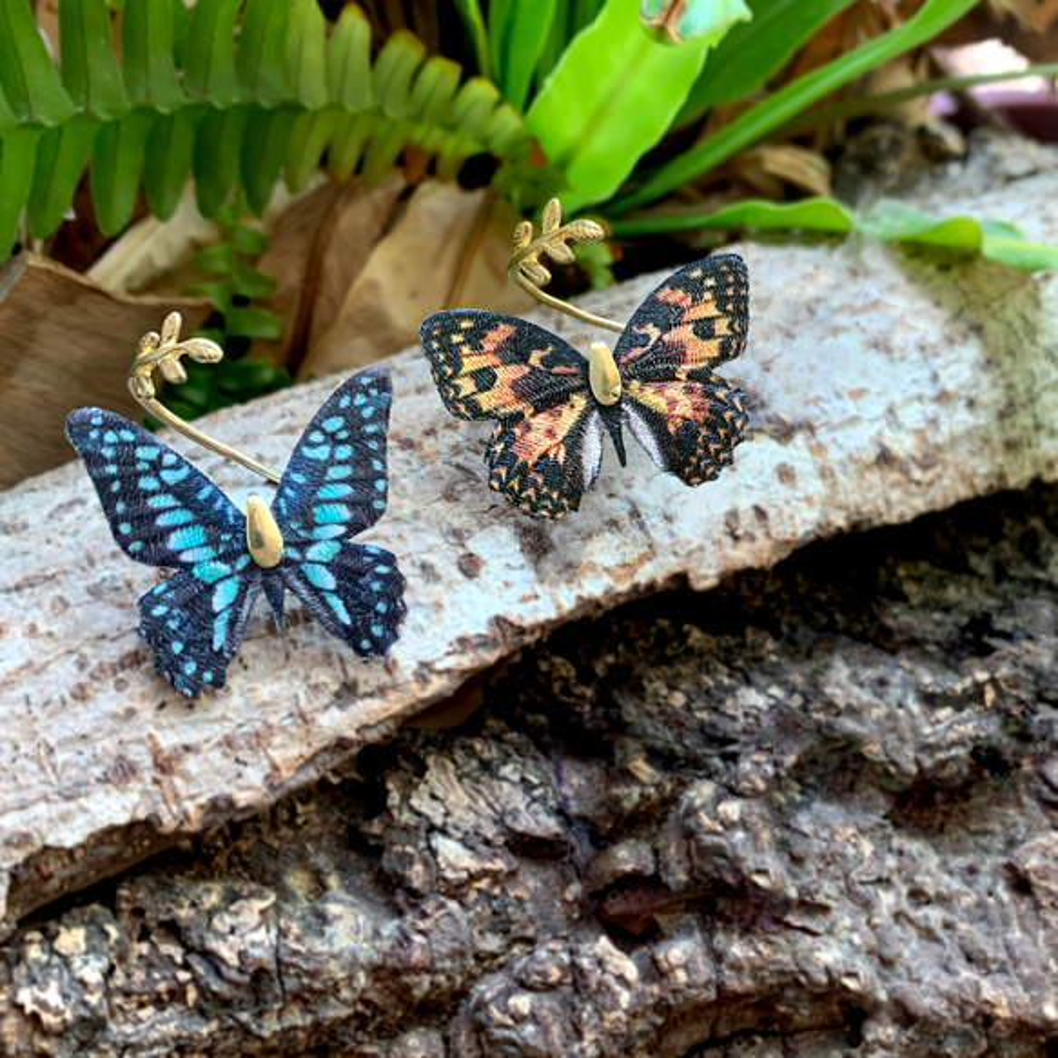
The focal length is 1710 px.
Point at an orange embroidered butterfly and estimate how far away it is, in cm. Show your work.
Location: (594, 407)
Edges: (456, 414), (739, 352)
Size in pixels = sqrt((739 - 456)^2 + (414 - 352)^2) = 290 px
Real size ≈ 3.2 cm
Distance from the camera = focal length * real size / size in pixels = 1710 * 3.2 / 290 = 18.9 cm
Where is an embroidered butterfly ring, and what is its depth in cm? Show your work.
Location: (256, 536)
Edges: (68, 431), (401, 601)
Size in pixels = sqrt((401 - 68)^2 + (601 - 431)^2) = 374 px
Real size ≈ 3.9 cm
Distance from the camera = focal length * real size / size in pixels = 1710 * 3.9 / 374 = 17.8 cm
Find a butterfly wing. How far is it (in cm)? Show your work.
Location: (173, 539)
Edges: (111, 412), (224, 681)
Size in pixels = sqrt((224 - 111)^2 + (681 - 412)^2) = 292 px
Real size ≈ 3.0 cm
Distance from the camera = focal length * real size / size in pixels = 1710 * 3.0 / 292 = 17.6 cm
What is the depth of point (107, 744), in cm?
17.4
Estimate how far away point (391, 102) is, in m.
0.227
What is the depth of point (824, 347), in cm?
21.9
